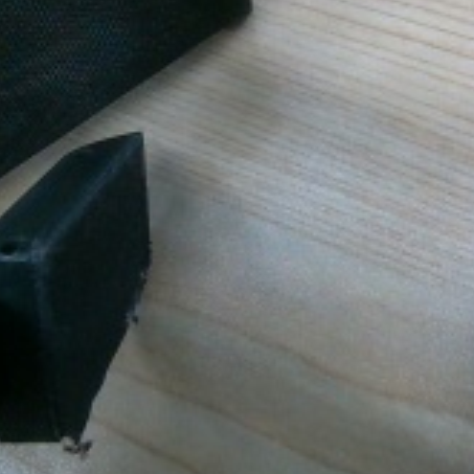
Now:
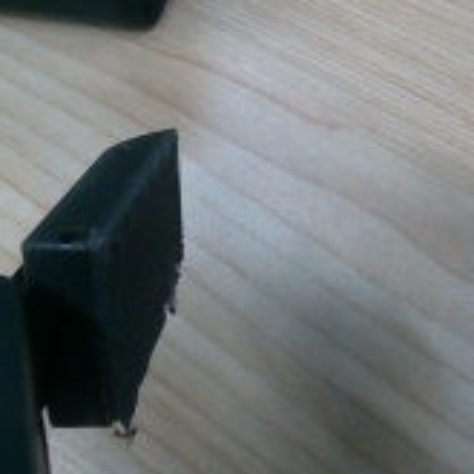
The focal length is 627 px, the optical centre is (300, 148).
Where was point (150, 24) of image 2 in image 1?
moved
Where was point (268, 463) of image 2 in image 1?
out of view
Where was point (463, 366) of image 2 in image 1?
[123, 416]
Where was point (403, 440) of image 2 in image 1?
out of view
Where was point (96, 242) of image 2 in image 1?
on the gripper
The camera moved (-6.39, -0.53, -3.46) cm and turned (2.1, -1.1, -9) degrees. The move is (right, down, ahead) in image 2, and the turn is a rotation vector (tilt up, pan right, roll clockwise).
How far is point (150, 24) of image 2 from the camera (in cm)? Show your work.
Same point in image 1: it moved, so can't triangulate
Depth: about 16.5 cm
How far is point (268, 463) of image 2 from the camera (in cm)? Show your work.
Same point in image 1: out of view, so can't triangulate
Depth: about 11.6 cm
